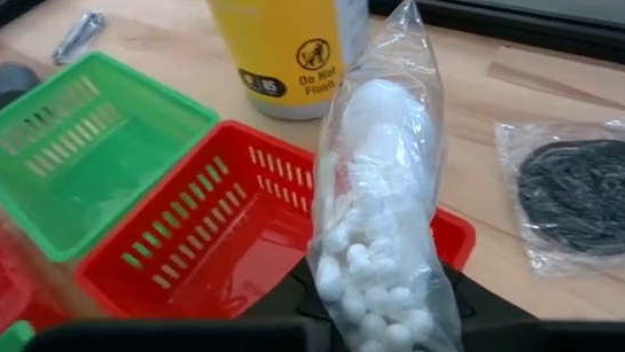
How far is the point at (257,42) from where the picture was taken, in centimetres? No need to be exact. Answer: 24 cm
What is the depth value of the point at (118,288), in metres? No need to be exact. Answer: 0.19 m
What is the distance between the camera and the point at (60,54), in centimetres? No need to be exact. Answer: 40 cm
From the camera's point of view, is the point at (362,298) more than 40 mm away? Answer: yes
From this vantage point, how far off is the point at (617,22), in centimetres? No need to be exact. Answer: 27 cm
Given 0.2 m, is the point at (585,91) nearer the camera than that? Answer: no
